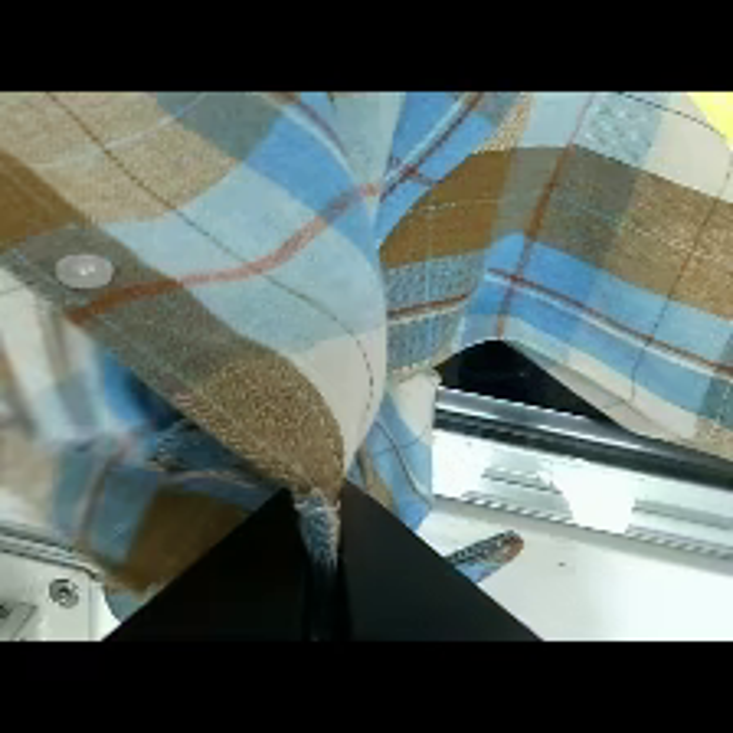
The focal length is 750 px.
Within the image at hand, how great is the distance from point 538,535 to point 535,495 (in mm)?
25

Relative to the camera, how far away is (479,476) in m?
0.399

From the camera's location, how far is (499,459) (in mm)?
393

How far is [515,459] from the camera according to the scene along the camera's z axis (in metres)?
0.391

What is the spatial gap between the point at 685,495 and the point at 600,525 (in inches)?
1.73

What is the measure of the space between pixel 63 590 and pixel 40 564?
0.022 metres

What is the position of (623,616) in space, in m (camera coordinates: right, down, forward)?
(0.171, 0.117, 0.420)

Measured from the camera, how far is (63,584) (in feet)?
1.564

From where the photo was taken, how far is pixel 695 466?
14.77 inches

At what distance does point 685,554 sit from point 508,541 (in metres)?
0.091

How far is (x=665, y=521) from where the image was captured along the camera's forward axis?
392mm

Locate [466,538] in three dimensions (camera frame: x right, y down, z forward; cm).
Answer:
(8.2, 7.3, 41.5)

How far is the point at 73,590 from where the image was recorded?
1.569 ft

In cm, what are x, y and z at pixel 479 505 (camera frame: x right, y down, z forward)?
(8.7, 5.3, 40.6)

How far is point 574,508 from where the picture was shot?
398 mm

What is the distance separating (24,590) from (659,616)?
384mm

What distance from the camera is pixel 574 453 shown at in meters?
0.384

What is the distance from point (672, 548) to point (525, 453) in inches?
3.73
